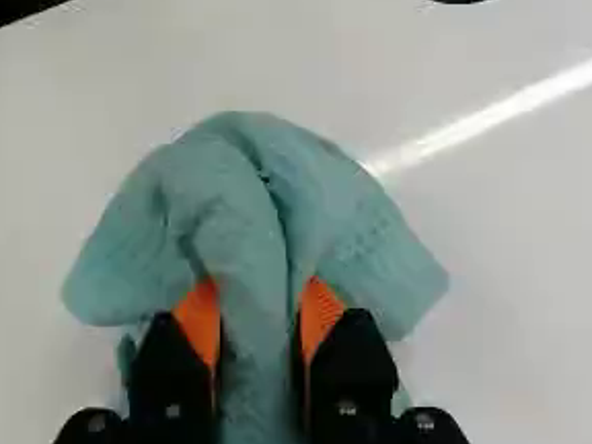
| distance from camera to the towel seen at (268, 183) | 5.8 inches |
| distance from camera to the point at (212, 56) | 12.4 inches |
| distance from camera to the point at (282, 397) | 5.0 inches |
| distance from camera to the point at (504, 325) | 10.2 inches |
| distance from camera to the point at (116, 116) | 11.7 inches |
